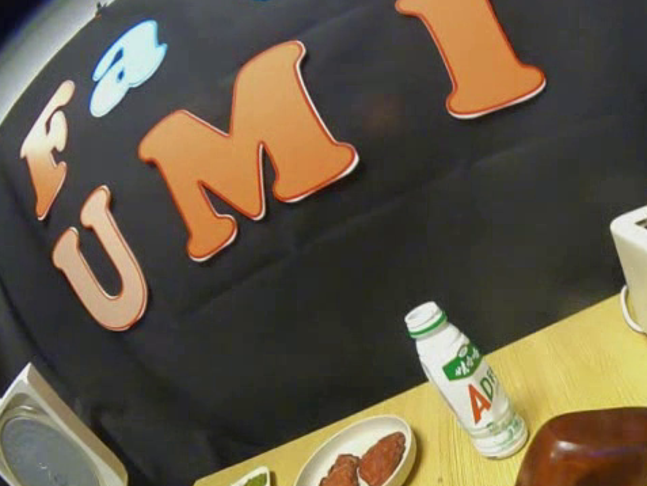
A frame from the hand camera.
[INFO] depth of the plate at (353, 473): 516 mm
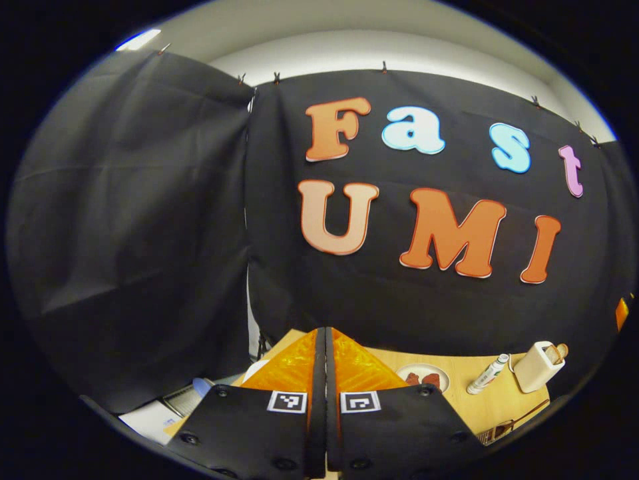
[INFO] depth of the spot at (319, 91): 764 mm
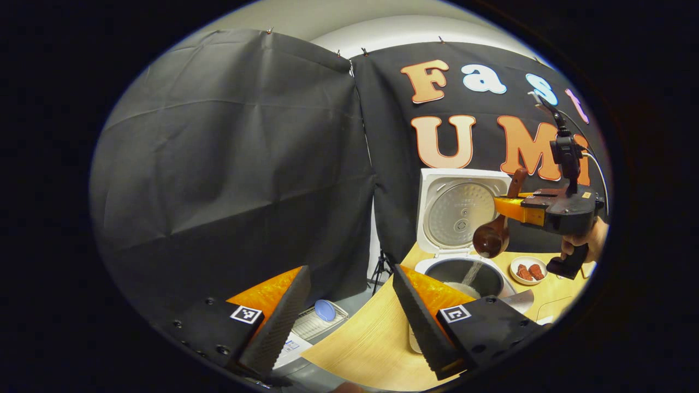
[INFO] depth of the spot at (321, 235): 757 mm
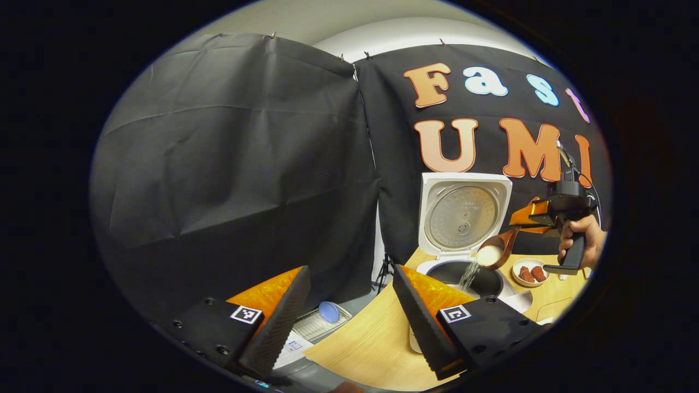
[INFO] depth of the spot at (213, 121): 352 mm
